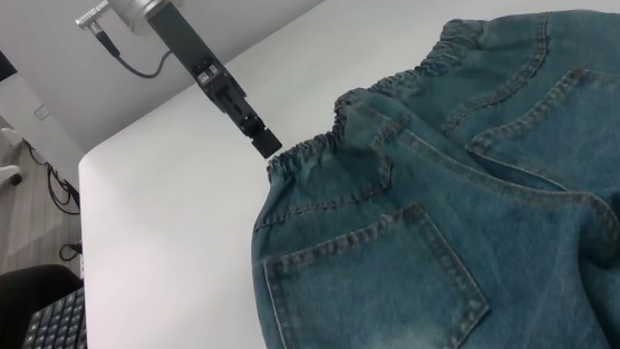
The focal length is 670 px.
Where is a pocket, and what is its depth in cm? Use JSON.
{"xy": [384, 294], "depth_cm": 40.5}
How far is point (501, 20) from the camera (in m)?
0.563
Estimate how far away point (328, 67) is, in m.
0.730
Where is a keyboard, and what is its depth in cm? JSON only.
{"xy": [55, 341], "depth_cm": 56.0}
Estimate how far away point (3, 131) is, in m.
3.147
